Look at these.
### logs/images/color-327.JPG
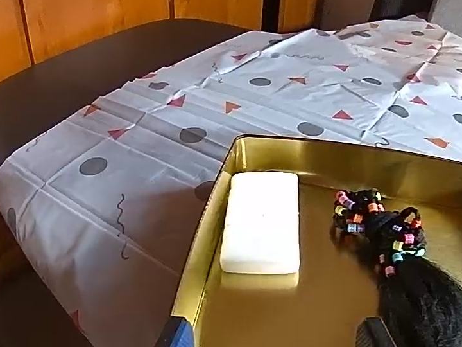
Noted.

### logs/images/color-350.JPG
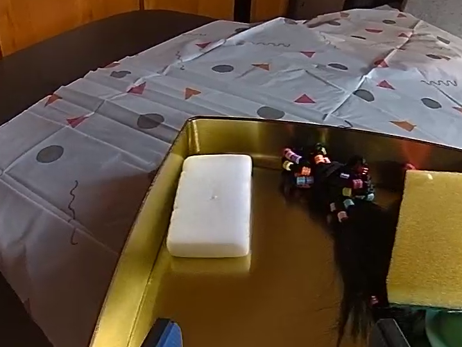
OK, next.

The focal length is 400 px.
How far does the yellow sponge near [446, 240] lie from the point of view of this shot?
22.7 cm
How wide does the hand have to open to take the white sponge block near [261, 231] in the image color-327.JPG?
5.7 cm
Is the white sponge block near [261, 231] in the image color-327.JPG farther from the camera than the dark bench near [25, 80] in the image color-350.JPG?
No
